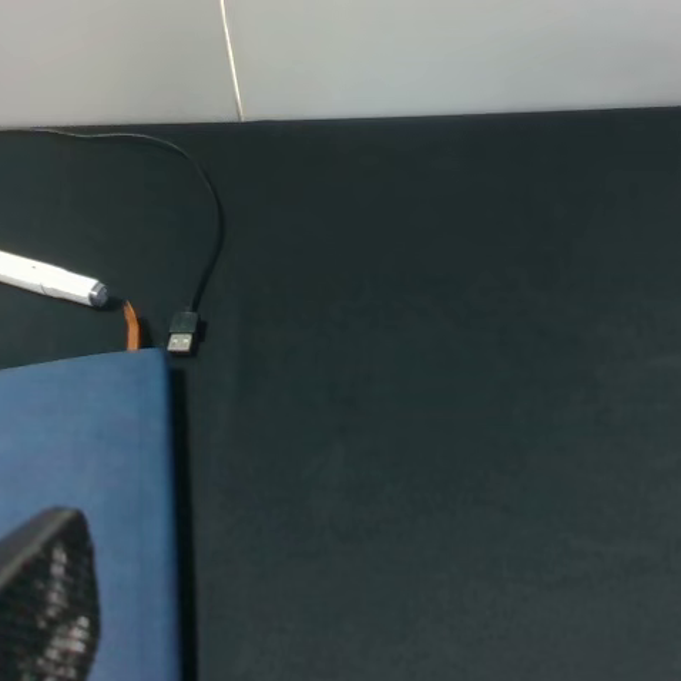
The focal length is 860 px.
Looking at this frame, how far are the fingertips from the blue hardcover notebook at (63, 433)?
12.7 inches
left or right of the gripper, the slim white pen at (34, 277)?
left
Estimate how much forward motion is left before the fingertips come level with the slim white pen at (34, 277).
14.7 inches
